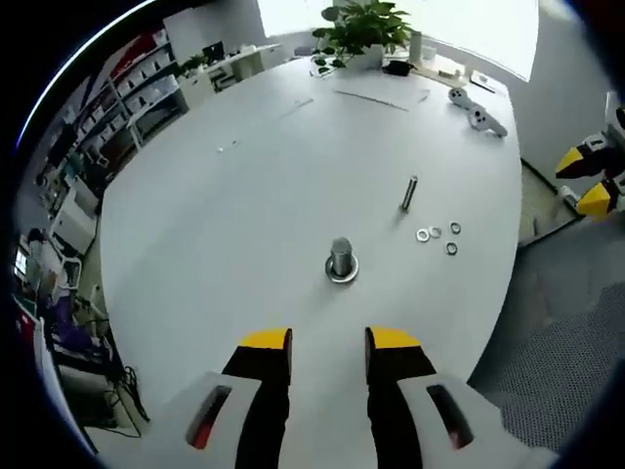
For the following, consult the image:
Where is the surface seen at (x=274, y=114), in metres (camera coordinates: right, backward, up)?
(-0.130, -0.460, 0.321)

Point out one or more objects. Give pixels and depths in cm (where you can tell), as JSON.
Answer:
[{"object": "white table", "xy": [245, 214], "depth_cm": 29.8}, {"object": "potted plant", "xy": [360, 29]}, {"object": "upright threaded stud", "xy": [341, 260], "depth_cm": 18.9}]

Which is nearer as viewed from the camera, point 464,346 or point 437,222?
point 464,346

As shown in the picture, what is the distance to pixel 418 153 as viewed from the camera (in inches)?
13.07

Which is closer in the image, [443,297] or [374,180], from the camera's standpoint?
[443,297]

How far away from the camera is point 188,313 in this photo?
0.744 feet

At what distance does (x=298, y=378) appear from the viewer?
18.3 cm

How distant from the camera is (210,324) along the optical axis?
0.218m

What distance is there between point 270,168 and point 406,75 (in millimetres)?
732

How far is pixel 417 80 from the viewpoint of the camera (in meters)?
0.571

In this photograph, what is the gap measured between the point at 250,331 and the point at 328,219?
175 millimetres

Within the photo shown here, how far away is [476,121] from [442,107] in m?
0.120

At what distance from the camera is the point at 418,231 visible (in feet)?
0.837

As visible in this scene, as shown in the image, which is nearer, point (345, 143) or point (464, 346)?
point (464, 346)

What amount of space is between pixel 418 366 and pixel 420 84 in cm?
84.4

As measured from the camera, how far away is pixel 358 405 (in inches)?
6.40

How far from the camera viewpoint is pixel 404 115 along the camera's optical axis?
16.15 inches

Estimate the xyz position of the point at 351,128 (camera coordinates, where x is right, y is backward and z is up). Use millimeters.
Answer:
(54, -386, 228)
